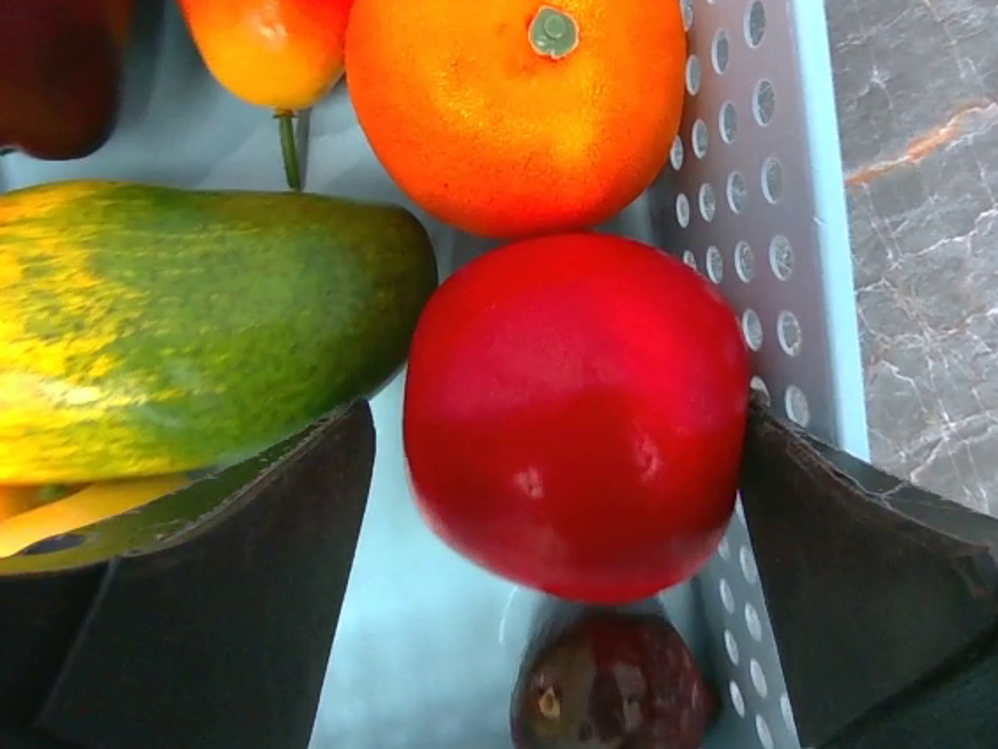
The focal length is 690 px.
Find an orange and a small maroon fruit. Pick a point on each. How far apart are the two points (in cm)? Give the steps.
Orange: pixel (516, 57), depth ≈ 13.3 cm
Small maroon fruit: pixel (613, 684), depth ≈ 16.7 cm
Offset in the image plane ≈ 14.1 cm
Depth offset = 16.7 - 13.3 = 3.4 cm
Distance = sqrt(offset in the image plane^2 + depth offset^2) = sqrt(14.1^2 + 3.4^2) = 14.5 cm
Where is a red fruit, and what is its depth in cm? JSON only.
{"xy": [578, 410], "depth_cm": 12.0}
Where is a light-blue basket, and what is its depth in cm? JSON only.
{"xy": [772, 172], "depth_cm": 13.5}
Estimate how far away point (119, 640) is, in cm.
6.3
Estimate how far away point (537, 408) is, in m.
0.12
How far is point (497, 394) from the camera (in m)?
0.12
